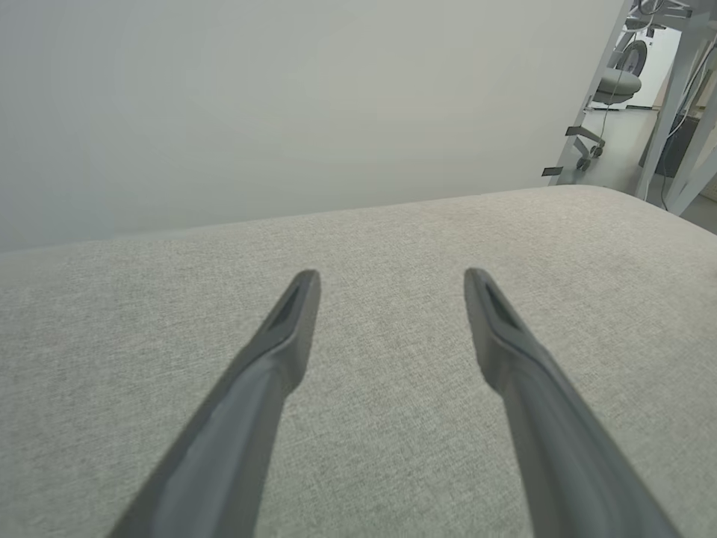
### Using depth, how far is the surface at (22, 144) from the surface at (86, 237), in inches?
Around 5.2 inches.

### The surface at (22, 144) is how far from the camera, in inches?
Around 16.1 inches.

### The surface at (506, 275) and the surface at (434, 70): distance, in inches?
Around 15.8 inches.

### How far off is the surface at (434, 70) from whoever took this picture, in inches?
Around 21.2 inches.

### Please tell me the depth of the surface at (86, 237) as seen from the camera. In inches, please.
Around 19.5 inches.

